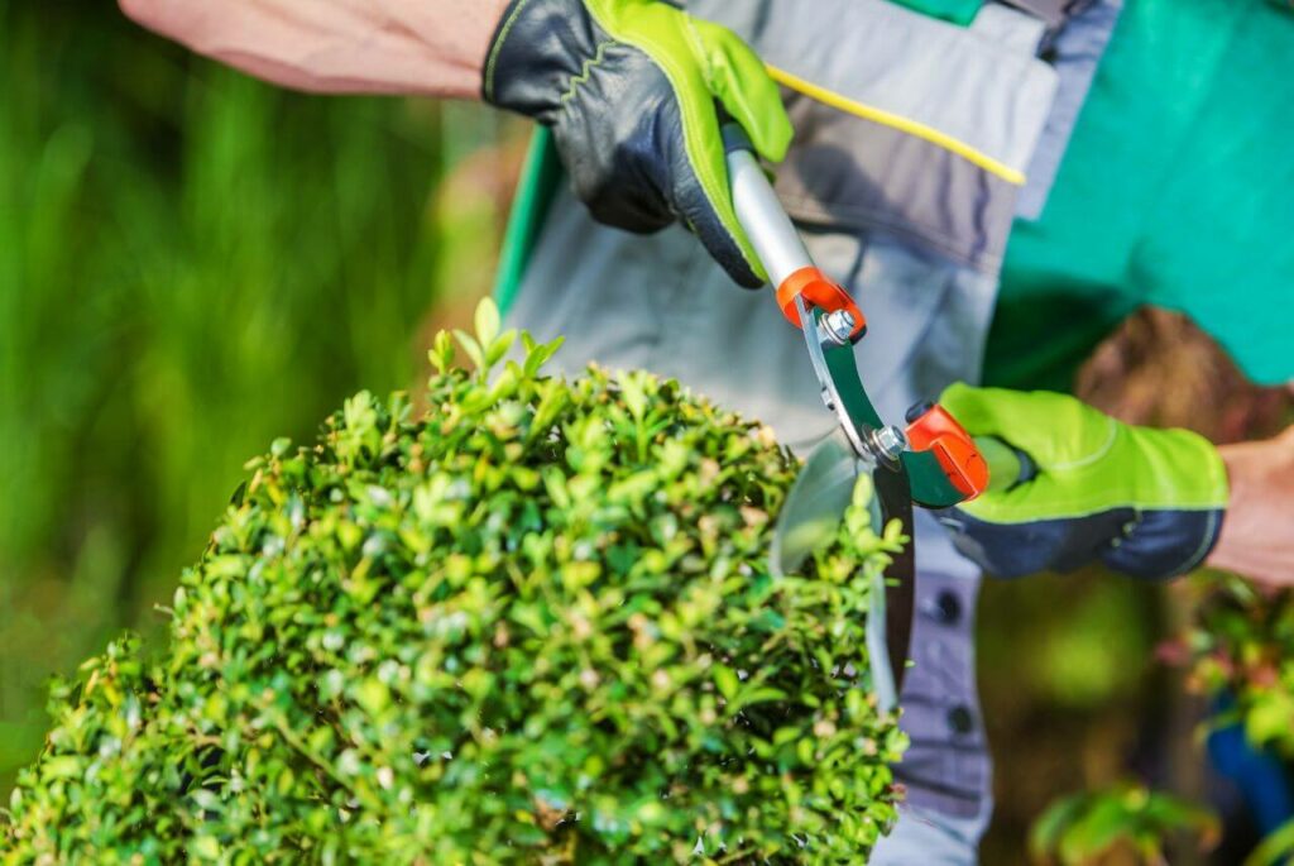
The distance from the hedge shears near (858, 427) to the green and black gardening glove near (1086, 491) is 320 mm.
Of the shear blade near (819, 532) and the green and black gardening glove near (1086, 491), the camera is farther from the green and black gardening glove.
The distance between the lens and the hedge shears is 955 mm.
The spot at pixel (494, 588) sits 846 mm from the camera.
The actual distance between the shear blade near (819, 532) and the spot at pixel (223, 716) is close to 311 mm.
